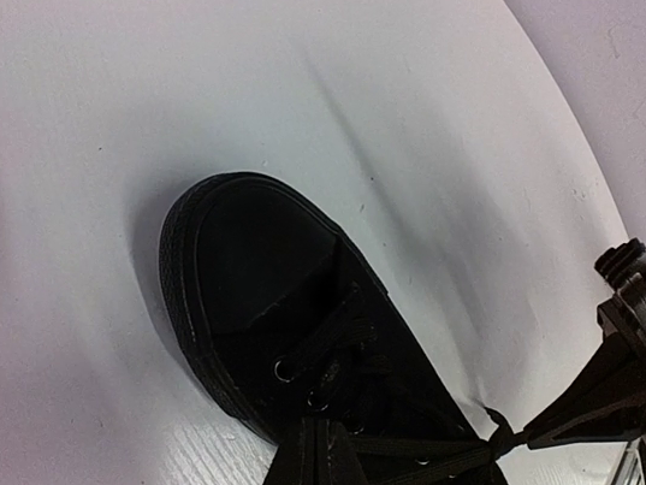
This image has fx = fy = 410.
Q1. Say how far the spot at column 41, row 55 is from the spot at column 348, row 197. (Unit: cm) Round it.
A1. about 18 cm

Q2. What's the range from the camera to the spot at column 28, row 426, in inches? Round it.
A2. about 5 in

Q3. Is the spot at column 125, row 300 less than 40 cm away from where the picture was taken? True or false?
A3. true

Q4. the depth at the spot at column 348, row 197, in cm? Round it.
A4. about 23 cm

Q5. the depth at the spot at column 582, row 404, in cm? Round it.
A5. about 18 cm

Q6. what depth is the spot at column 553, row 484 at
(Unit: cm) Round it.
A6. about 26 cm

